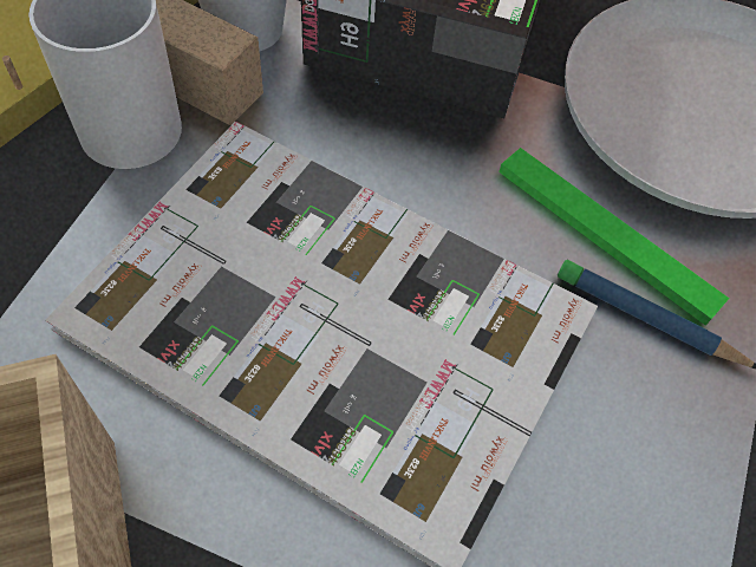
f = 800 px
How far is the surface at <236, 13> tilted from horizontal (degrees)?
81
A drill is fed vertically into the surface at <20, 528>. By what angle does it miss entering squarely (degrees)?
0
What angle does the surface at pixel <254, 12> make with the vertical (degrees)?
9
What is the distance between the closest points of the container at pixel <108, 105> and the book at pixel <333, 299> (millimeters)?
23
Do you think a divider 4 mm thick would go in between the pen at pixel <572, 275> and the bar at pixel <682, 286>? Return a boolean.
True
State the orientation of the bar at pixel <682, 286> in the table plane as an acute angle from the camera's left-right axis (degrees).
44
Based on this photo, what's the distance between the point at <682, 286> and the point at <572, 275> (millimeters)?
59
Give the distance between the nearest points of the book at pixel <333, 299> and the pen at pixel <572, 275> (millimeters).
8
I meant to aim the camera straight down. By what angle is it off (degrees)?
31
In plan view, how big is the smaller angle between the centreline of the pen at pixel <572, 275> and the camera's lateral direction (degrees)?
31
